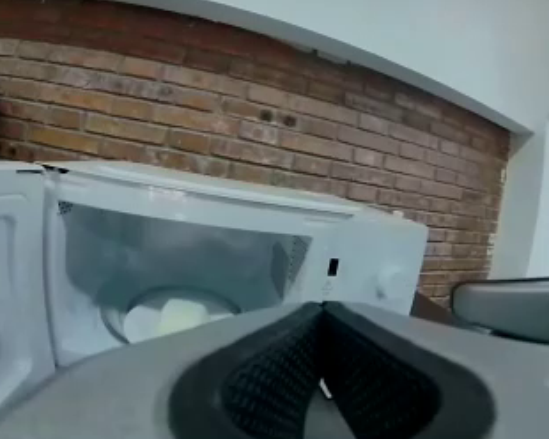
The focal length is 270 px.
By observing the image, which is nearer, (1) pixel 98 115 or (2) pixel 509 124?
(1) pixel 98 115

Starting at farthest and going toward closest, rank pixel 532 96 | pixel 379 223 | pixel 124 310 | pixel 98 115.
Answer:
pixel 532 96 → pixel 98 115 → pixel 124 310 → pixel 379 223

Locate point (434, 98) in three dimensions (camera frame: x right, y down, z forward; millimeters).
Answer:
(618, -467, 849)

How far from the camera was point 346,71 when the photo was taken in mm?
765

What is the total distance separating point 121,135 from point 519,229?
161.2 cm

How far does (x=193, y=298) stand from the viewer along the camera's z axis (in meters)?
0.496

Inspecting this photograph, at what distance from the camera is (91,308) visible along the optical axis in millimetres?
368

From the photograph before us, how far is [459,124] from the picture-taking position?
2.944 ft

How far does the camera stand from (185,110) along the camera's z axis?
2.322 feet

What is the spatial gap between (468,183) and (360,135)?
0.590m

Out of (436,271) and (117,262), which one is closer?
(117,262)

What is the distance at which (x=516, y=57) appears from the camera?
74.0 cm

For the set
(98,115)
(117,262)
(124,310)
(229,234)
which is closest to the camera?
(124,310)

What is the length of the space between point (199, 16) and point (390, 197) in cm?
85.4

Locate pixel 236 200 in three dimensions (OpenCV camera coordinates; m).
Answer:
(-0.040, -0.019, 0.283)

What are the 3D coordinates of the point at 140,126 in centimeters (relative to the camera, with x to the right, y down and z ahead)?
(-37.8, -24.5, 69.4)

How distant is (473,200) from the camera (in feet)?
3.243

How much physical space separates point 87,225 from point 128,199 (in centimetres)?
17.5

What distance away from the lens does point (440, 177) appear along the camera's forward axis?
0.922 meters

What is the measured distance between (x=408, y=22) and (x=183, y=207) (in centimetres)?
88.4

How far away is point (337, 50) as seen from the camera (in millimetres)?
691

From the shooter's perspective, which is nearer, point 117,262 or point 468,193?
point 117,262
